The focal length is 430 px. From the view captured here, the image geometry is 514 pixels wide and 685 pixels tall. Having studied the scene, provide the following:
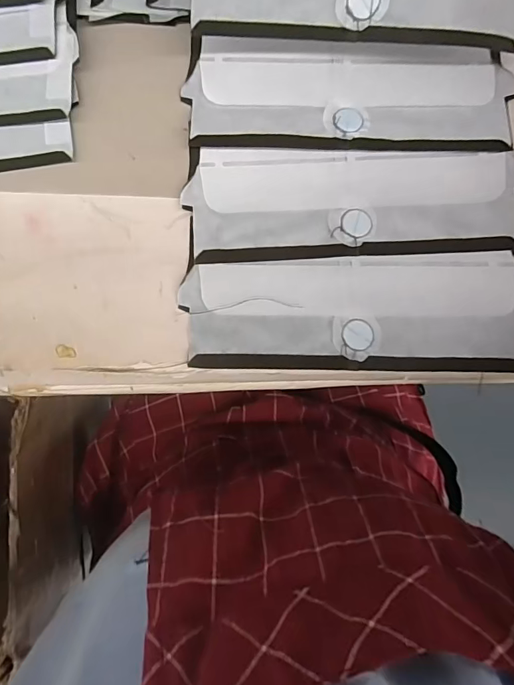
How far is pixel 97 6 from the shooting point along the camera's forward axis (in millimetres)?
277

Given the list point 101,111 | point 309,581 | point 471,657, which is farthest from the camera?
point 101,111

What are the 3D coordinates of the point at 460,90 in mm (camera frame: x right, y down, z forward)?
(152, -191, 309)

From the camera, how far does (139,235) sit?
0.298 m

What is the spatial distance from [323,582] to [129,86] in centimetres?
34.4

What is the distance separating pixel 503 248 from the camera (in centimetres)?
31.5

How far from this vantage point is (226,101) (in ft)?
0.963

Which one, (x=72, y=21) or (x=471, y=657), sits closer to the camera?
(x=471, y=657)

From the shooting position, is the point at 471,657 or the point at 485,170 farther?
the point at 485,170

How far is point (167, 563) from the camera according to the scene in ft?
0.924

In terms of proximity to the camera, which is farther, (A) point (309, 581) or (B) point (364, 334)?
(B) point (364, 334)

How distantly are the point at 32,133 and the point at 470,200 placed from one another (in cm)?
32.4

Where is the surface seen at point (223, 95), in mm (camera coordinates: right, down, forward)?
(-25, -186, 293)

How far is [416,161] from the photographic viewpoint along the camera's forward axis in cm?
31.1

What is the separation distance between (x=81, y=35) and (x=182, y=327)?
0.756 ft

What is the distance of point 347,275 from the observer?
1.015 ft

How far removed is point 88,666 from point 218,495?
11.5cm

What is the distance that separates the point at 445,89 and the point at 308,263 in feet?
0.554

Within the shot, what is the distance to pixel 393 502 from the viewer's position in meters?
0.310

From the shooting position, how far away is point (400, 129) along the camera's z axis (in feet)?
1.008

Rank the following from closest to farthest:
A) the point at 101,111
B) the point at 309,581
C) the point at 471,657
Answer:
the point at 471,657 → the point at 309,581 → the point at 101,111

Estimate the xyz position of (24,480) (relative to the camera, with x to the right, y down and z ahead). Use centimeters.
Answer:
(-20.1, 11.4, 37.4)

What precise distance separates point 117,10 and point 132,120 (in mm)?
86
